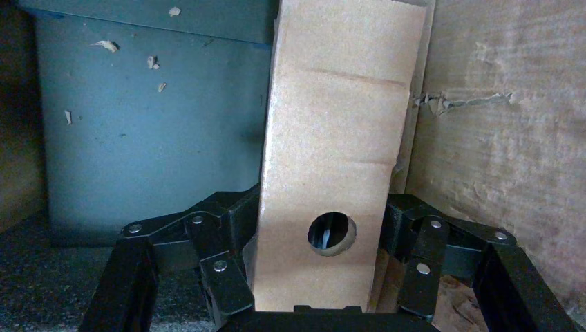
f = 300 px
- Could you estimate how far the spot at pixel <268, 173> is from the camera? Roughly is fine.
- From the viewpoint of this photo, the spot at pixel <268, 173> is 12 cm away.
